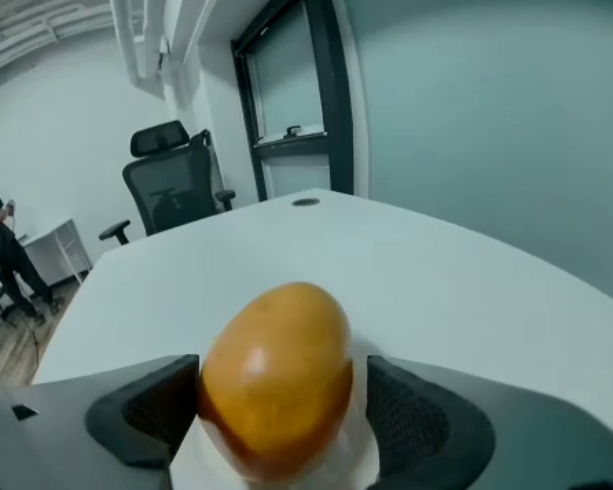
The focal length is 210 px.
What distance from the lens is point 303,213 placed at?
1.475ft

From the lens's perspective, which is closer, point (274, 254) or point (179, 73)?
point (274, 254)

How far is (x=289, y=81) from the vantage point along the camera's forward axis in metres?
1.075

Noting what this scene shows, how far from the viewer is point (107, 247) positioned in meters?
1.864

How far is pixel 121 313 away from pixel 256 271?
18.7 cm

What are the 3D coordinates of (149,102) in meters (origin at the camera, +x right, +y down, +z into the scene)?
(-1.736, -1.684, 1.716)

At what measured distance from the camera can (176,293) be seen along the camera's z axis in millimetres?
229

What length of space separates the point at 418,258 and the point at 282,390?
0.840ft

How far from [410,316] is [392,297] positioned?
0.095 ft

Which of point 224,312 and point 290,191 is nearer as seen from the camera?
point 224,312

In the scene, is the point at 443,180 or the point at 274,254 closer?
the point at 274,254

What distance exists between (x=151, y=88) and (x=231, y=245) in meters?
2.775

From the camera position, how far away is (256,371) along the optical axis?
60 millimetres

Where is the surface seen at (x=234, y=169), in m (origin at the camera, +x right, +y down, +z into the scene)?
(-0.577, -0.625, 1.581)

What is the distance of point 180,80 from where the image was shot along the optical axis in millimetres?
1559

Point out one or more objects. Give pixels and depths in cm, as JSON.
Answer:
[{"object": "food", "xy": [275, 375], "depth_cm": 6.0}]

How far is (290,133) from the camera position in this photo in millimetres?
1244

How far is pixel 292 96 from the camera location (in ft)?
3.671
